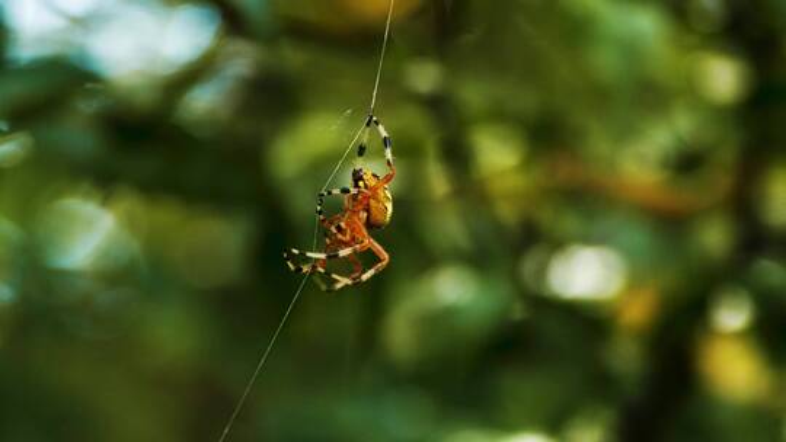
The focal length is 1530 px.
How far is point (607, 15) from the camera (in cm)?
26.5
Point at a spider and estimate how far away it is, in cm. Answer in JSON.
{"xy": [352, 221], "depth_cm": 26.8}
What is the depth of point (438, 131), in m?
0.29
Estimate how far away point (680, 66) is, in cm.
31.1
